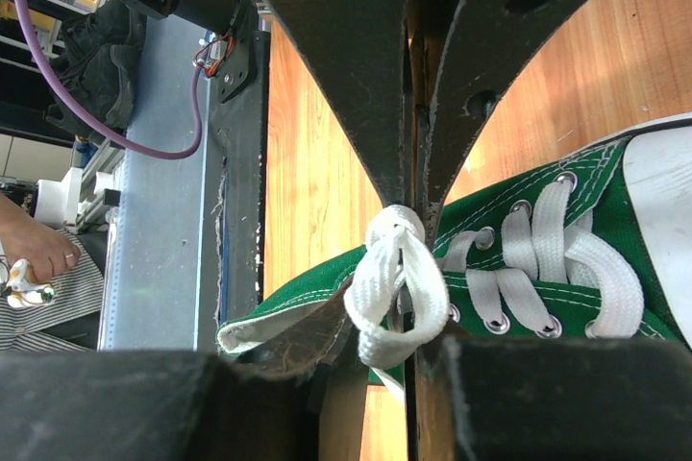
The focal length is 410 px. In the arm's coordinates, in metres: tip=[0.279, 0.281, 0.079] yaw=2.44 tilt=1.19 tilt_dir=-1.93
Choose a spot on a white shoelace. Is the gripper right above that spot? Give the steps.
White shoelace: pixel (552, 254)
Spot straight below the gripper: (482, 284)
Error right in the image: about 0.054 m
Error up in the image: about 0.005 m
Image right, in the arm's axes = (cos(yaw), sin(yaw)) = (cos(2.44), sin(2.44)) = (-0.764, 0.645)
Image up, in the arm's axes = (-sin(yaw), cos(yaw)) = (-0.645, -0.764)
Move = error right * image right + error up * image up = 0.054 * (-0.764, 0.645) + 0.005 * (-0.645, -0.764) = (-0.044, 0.031) m
Goal = tip + move = (0.279, 0.281) + (-0.044, 0.031) = (0.235, 0.312) m
Length of the move = sqrt((-0.044)^2 + 0.031^2) = 0.054 m
Lined up (within 0.02 m)? 0.054 >= 0.02, so no
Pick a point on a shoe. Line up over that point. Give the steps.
Shoe: pixel (645, 239)
Spot straight below the gripper: (482, 284)
Error right in the image: about 0.080 m
Error up in the image: about 0.007 m
Image right, in the arm's axes = (cos(yaw), sin(yaw)) = (cos(2.44), sin(2.44)) = (-0.764, 0.645)
Image up, in the arm's axes = (-sin(yaw), cos(yaw)) = (-0.645, -0.764)
Move = error right * image right + error up * image up = 0.080 * (-0.764, 0.645) + 0.007 * (-0.645, -0.764) = (-0.066, 0.046) m
Goal = tip + move = (0.279, 0.281) + (-0.066, 0.046) = (0.213, 0.327) m
Length of the move = sqrt((-0.066)^2 + 0.046^2) = 0.080 m
Lined up before moving (within 0.02 m)? 0.080 >= 0.02, so no
